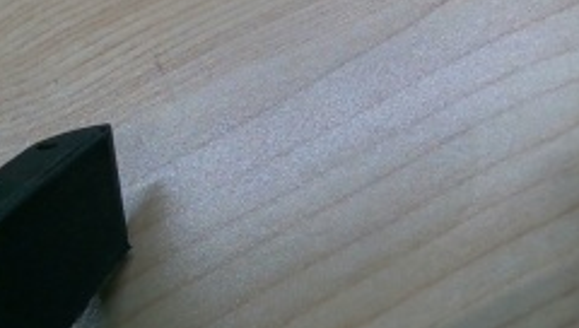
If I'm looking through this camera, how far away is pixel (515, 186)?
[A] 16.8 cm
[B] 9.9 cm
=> [B]
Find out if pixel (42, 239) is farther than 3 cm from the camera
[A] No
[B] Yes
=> [B]
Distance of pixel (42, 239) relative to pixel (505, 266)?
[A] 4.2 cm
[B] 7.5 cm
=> [B]
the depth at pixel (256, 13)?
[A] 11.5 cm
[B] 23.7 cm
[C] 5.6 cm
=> [A]
